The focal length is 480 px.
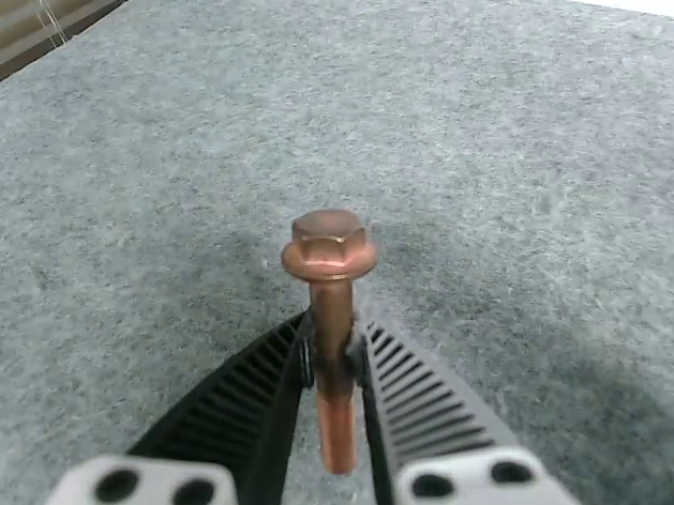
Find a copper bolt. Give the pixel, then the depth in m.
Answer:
[330, 254], 0.112 m

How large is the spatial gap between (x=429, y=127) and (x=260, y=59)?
0.480 ft

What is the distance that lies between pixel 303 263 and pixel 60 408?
0.170 m

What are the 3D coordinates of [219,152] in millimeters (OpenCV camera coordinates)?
(-74, -63, 306)

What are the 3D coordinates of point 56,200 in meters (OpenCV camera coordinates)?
(-0.171, -0.032, 0.295)

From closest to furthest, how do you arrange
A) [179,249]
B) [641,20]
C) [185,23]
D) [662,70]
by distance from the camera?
[179,249] < [662,70] < [641,20] < [185,23]

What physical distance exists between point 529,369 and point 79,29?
46.7 centimetres

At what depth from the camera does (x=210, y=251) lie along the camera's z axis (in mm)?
259

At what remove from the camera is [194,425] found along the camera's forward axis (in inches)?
3.60

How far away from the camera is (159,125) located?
0.328 m

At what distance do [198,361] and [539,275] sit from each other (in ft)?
0.539

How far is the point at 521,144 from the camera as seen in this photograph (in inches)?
11.24

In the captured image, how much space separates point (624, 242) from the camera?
0.777ft

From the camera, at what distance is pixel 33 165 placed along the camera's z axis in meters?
0.317

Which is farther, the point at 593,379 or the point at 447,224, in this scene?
the point at 447,224

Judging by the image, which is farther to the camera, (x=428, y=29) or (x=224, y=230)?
(x=428, y=29)

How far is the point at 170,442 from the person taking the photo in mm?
87

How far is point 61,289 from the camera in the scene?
0.256m
